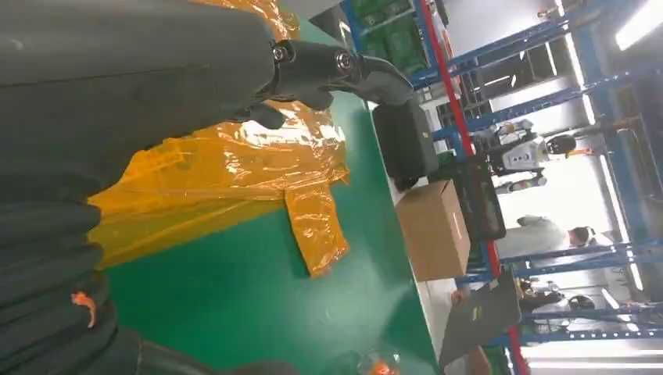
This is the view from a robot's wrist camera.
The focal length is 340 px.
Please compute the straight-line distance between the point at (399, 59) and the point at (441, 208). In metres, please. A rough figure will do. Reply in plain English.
~2.3 m
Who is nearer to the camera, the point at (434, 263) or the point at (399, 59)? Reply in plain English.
The point at (434, 263), by the look of it.
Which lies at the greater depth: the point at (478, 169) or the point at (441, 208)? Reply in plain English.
The point at (478, 169) is the more distant one.
